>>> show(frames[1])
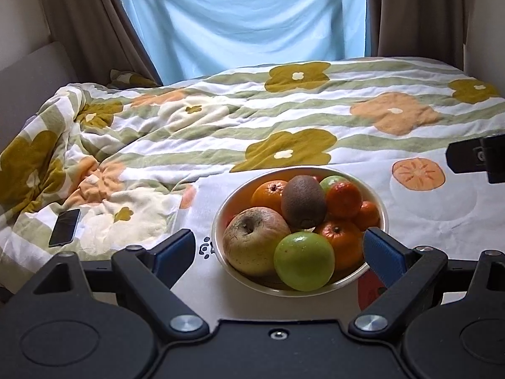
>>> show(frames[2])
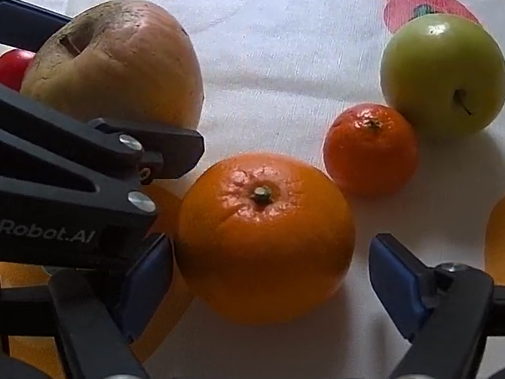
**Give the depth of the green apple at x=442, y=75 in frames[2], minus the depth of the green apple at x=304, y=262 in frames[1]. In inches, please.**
-3.0 in

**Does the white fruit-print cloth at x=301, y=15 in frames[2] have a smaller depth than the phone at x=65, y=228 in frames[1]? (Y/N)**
Y

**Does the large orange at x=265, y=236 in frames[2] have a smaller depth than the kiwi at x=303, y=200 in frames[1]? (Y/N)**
Y

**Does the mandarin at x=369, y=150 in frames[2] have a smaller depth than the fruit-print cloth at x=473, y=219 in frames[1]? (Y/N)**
Y

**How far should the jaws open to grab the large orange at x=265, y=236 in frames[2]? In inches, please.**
1.9 in

